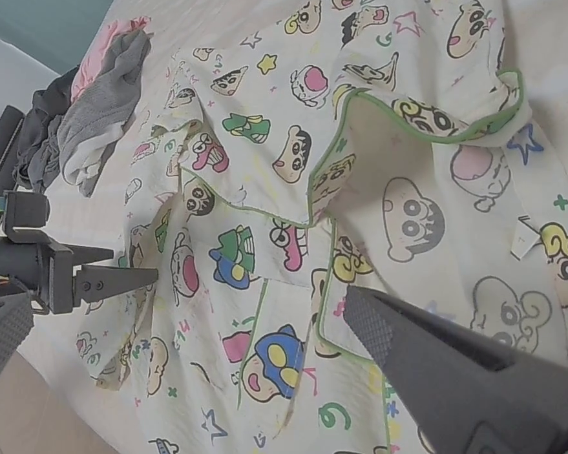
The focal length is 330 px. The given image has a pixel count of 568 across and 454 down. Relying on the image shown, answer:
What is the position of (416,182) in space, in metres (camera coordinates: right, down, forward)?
(0.082, -0.024, 0.209)

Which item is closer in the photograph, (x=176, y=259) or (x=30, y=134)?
(x=176, y=259)

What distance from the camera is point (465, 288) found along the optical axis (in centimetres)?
17.0

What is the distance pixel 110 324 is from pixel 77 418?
127 millimetres

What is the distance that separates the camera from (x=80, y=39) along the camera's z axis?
1.774 meters

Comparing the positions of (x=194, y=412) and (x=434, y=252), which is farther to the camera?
(x=194, y=412)

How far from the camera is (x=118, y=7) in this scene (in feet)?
3.360

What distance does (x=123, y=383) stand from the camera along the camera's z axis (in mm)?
296

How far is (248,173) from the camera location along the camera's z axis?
0.287 m

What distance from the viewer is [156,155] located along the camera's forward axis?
1.166 ft

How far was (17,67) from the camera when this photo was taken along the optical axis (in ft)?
5.862

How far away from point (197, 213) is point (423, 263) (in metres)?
0.191

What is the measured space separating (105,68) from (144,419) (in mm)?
615

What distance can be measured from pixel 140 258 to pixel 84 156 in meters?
0.278

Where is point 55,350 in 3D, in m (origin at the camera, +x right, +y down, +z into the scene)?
(-0.283, 0.184, 0.380)

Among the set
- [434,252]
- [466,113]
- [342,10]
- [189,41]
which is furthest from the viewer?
[189,41]

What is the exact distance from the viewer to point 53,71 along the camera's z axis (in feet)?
6.692

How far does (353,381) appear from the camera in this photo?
0.183m

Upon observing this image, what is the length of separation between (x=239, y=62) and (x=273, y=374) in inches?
12.39

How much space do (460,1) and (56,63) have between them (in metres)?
2.801

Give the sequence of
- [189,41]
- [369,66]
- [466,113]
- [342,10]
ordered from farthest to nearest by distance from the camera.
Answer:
[189,41] > [342,10] > [369,66] > [466,113]

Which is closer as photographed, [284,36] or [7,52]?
[284,36]

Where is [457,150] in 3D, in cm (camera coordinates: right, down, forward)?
(9.7, -3.7, 18.1)
